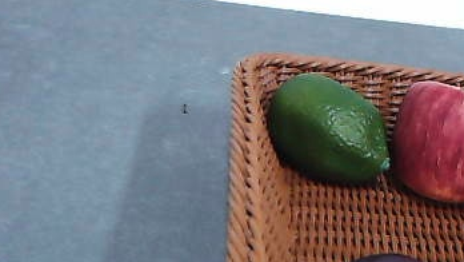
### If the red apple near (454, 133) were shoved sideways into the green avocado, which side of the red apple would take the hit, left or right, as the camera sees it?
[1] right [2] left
2

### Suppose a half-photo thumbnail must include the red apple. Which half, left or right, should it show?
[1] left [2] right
2

